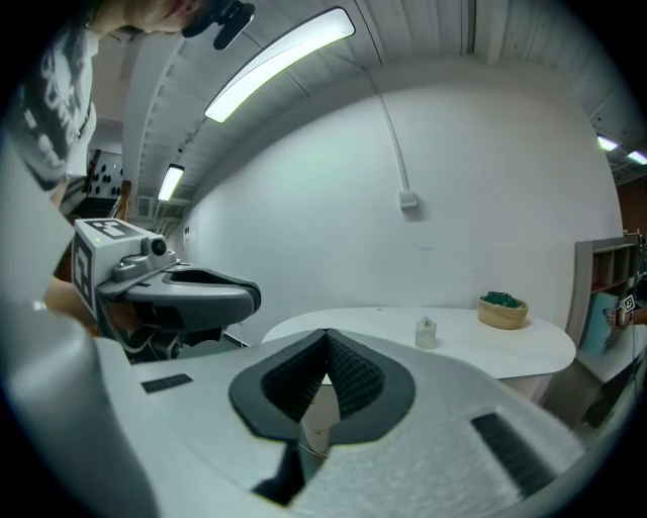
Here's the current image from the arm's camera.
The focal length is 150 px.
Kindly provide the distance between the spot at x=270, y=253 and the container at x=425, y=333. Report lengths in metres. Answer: 1.227 metres
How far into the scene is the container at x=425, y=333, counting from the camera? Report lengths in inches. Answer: 16.3 inches
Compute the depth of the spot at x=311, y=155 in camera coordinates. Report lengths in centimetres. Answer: 107.9 centimetres
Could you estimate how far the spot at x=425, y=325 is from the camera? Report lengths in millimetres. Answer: 423 millimetres
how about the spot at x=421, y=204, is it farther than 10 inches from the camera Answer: yep
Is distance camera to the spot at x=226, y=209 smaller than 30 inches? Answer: nope
